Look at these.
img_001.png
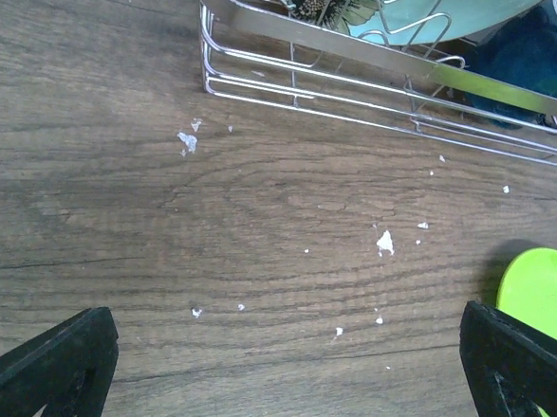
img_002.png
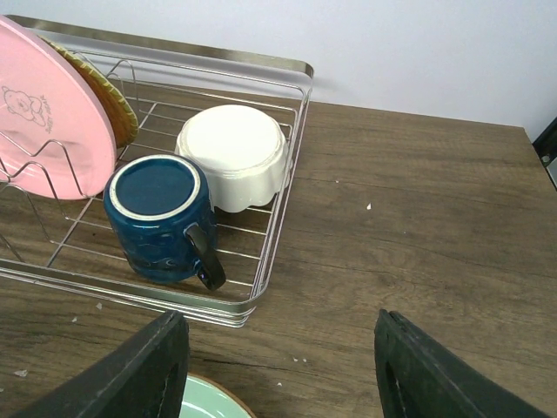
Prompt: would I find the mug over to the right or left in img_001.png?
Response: right

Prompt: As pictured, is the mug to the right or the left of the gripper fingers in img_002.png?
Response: left

